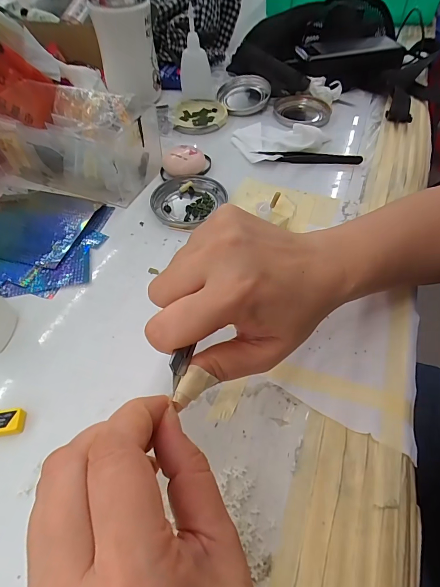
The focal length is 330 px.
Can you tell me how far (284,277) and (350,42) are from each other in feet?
1.743

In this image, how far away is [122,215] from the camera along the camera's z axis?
356 mm

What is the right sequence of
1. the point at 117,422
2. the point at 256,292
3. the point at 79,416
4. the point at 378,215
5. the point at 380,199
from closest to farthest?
the point at 117,422 → the point at 256,292 → the point at 79,416 → the point at 378,215 → the point at 380,199

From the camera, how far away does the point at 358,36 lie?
522 millimetres

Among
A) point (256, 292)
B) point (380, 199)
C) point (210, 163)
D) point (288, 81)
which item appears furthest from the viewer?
point (288, 81)

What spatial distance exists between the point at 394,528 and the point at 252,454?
86mm

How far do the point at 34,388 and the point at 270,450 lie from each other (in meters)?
0.171

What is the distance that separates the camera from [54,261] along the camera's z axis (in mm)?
314

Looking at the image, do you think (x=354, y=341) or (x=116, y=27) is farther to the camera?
(x=116, y=27)

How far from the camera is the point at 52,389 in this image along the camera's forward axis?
241mm

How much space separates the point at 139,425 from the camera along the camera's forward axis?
121mm

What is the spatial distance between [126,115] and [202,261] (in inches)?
11.29

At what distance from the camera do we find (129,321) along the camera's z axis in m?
0.274

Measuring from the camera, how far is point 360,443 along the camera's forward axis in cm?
21.0

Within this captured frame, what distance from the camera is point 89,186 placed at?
36.1 cm

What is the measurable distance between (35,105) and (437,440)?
24.11 inches

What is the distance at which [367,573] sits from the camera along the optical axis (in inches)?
6.72

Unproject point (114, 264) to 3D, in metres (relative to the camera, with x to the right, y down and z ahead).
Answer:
(-0.098, -0.027, 0.314)

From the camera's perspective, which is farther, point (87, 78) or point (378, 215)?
point (87, 78)

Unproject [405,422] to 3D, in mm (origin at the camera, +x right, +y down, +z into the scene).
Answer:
(124, 86, 221)

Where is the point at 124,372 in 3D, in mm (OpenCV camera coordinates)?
(-70, 58, 246)

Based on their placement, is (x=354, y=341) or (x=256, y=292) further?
(x=354, y=341)

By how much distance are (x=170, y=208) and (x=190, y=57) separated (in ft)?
0.836
